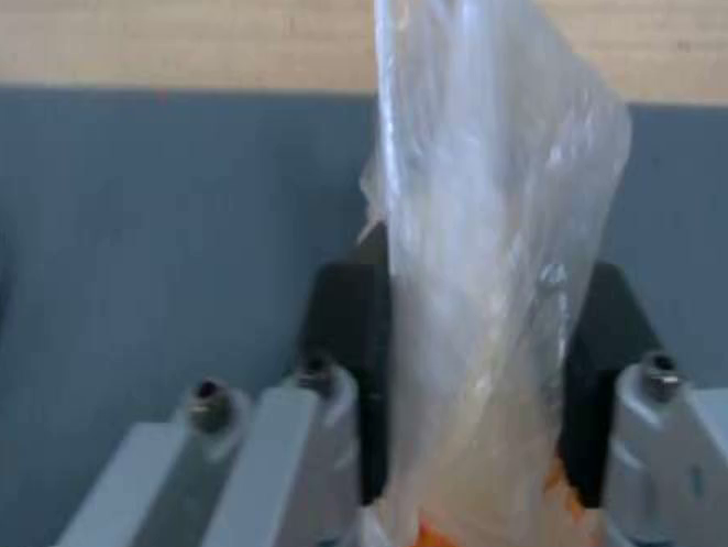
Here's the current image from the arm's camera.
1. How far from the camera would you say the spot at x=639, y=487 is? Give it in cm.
8.3 cm
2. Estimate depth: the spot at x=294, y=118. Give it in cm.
19.4 cm
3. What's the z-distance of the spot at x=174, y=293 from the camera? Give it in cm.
16.8 cm
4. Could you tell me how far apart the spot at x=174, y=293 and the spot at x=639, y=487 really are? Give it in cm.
13.4 cm
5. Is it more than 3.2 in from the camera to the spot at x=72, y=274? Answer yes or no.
Yes
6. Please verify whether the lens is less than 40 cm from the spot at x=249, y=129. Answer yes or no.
Yes
